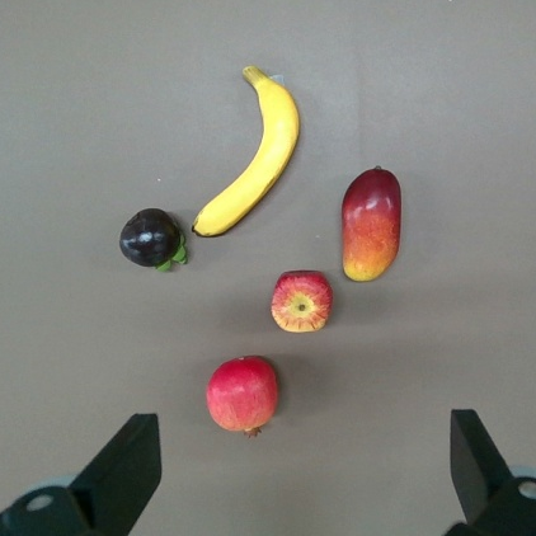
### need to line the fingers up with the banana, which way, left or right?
left

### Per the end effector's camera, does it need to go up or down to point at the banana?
up

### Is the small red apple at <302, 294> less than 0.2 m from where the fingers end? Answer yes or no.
no

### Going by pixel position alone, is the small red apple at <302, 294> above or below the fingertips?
above

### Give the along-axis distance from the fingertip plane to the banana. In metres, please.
0.366 m

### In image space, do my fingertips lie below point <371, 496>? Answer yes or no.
no

